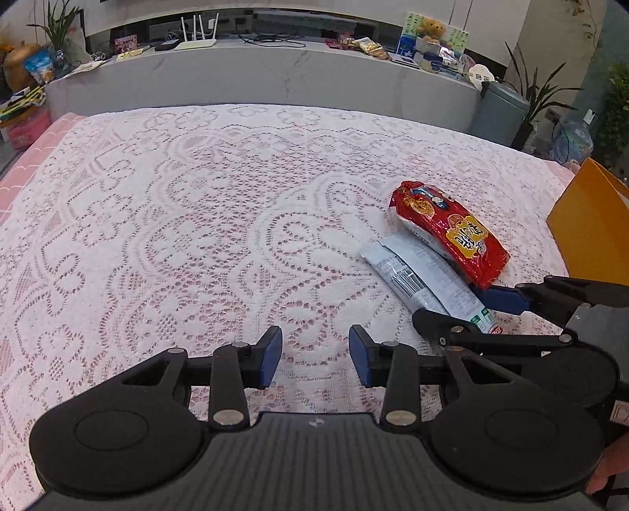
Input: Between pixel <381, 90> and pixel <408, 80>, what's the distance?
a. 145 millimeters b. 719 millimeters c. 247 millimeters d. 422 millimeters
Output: a.
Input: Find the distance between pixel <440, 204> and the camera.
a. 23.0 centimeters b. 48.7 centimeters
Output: a.
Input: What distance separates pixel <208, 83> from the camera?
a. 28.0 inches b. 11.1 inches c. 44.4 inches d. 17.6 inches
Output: c.
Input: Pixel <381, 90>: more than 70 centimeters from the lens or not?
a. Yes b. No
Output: a.
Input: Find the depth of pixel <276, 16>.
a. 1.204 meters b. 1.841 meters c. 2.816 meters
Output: a.
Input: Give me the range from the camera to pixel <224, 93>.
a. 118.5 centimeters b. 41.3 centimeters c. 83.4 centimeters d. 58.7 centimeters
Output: a.
